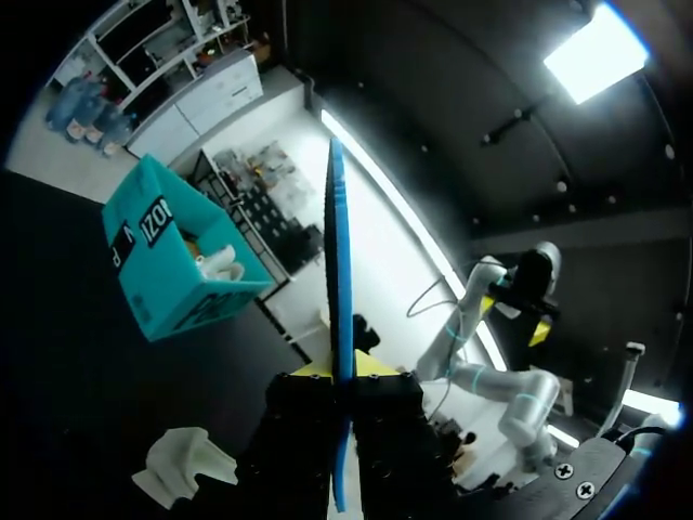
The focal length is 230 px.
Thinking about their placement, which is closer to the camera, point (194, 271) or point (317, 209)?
point (194, 271)

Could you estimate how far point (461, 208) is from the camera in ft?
10.186

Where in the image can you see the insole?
(338,326)

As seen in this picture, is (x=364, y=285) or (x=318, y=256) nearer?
(x=318, y=256)

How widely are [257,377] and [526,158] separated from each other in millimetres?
2671

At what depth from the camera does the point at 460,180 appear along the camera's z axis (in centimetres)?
272.3

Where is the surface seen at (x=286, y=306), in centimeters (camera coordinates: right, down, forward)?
(-85.4, 56.2, 309.4)

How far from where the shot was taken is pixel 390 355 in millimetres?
3271

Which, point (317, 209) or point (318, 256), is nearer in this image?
point (318, 256)

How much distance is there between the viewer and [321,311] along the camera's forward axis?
10.355ft

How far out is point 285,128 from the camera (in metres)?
3.248

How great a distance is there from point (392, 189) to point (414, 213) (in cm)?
44.6

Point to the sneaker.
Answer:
(185, 467)

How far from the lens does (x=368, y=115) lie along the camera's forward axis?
306.3cm

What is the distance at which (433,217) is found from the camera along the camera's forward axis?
3165 millimetres

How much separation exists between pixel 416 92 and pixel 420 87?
0.128 meters

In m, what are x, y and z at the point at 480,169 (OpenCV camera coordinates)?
(1.630, -1.182, 2.290)

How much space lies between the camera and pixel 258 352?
58.4 cm

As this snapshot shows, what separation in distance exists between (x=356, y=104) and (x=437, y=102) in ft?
4.916
